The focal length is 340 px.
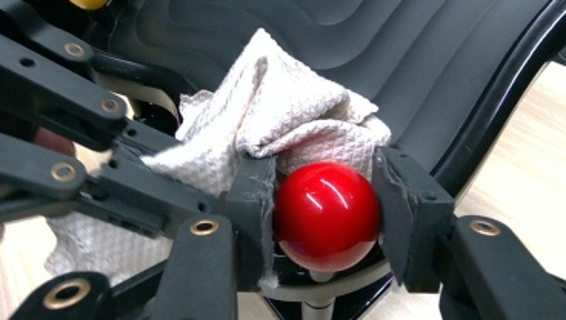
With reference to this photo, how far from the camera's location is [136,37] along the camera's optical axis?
9.54 inches

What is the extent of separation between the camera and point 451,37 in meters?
0.136

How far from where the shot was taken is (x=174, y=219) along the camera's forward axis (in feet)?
0.322

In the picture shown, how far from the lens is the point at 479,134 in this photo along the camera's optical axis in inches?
4.58

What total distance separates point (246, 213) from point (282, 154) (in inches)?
1.91

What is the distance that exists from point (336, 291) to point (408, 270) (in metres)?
0.040

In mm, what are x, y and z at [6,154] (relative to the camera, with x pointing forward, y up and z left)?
(80, 1, 64)

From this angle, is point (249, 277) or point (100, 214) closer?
point (249, 277)

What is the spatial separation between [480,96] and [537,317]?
9.7 cm

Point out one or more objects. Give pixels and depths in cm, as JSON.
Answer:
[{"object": "red ball", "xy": [326, 216], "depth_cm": 8.3}]

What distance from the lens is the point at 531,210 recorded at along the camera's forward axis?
25.0 cm

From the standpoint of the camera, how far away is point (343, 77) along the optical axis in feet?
0.503

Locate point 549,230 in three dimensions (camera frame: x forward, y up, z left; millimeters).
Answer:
(238, -52, -196)

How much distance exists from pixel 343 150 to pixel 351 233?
2.8 cm

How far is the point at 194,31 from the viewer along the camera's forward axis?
8.42 inches

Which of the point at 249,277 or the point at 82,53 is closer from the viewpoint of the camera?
the point at 249,277

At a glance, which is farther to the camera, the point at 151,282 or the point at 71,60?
the point at 71,60

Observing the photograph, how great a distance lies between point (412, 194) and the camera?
71mm
